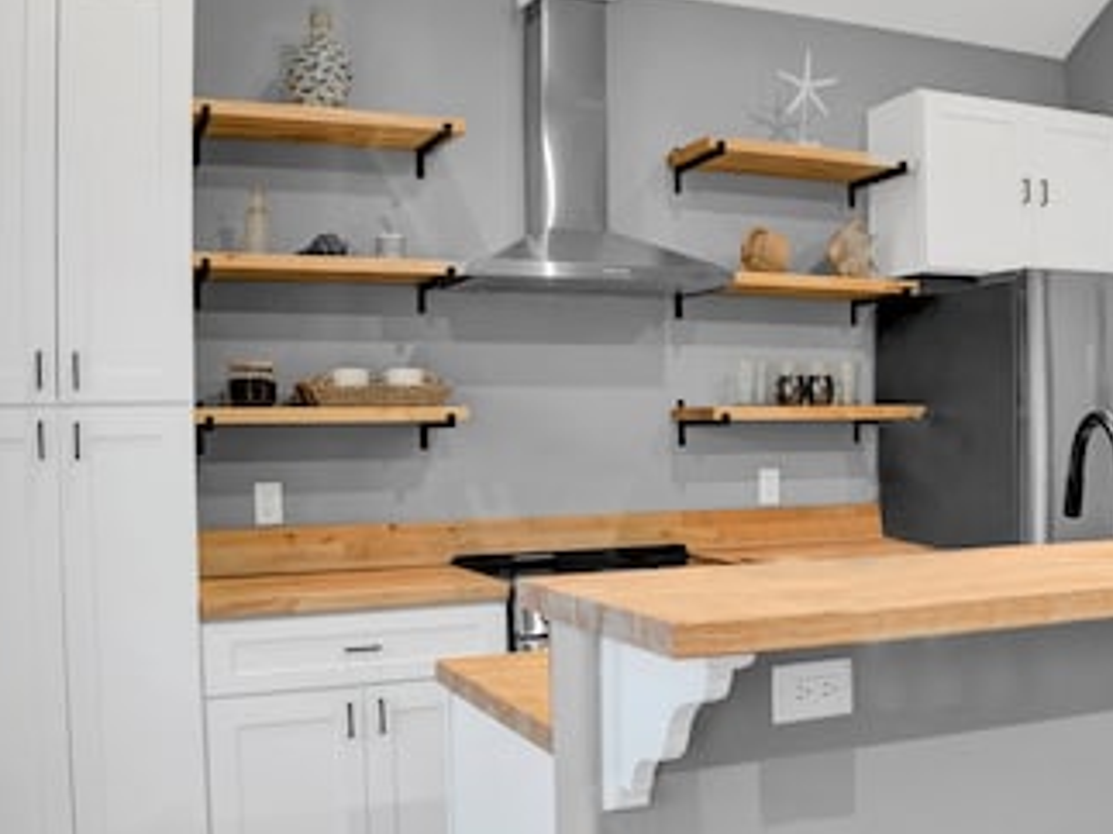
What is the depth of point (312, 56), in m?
3.732
